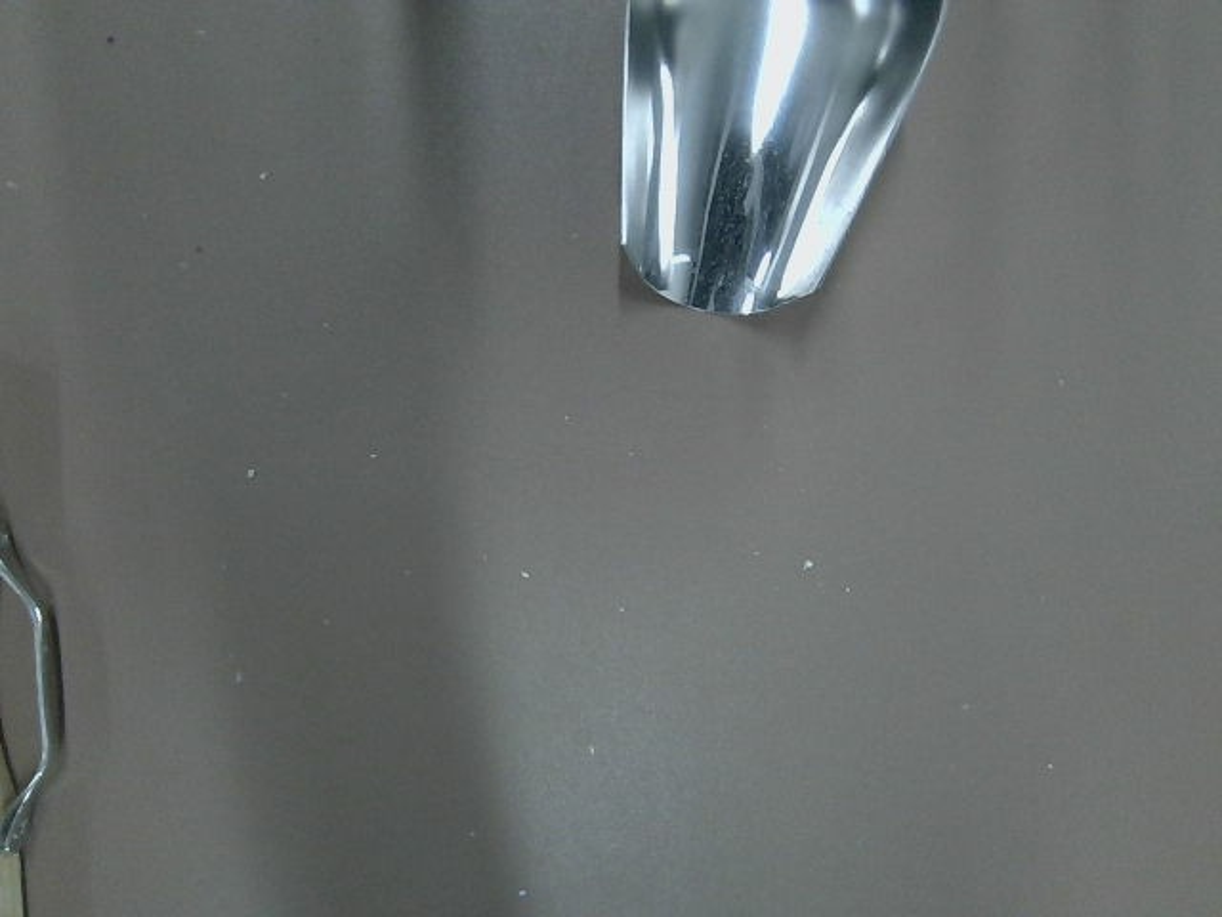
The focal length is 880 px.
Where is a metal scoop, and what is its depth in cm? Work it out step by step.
Position in the image: (766, 106)
Endpoints: (623, 157), (883, 157)
Apparent size = 883 - 623 = 260 px
True size ≈ 8.6 cm
Distance from the camera = focal length · true size / apparent size = 880 · 8.6 / 260 = 29.1 cm
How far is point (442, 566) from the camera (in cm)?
31.6
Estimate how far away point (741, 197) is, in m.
0.294
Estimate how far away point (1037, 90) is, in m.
0.313
